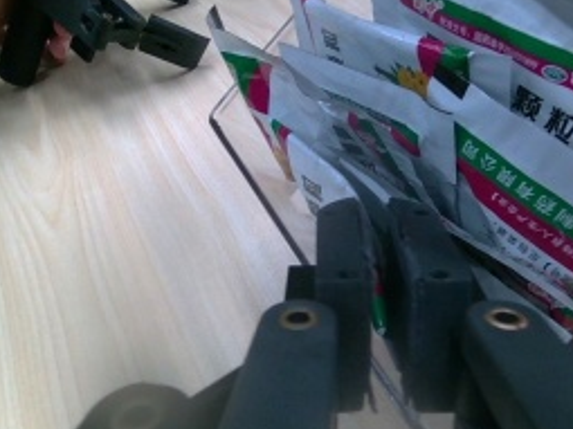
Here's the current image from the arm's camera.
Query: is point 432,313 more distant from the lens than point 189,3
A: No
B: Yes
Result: A
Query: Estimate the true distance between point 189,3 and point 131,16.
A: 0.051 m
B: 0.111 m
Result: B
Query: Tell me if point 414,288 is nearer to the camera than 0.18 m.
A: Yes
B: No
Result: A
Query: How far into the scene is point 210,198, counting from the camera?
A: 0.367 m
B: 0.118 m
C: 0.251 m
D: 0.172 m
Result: C
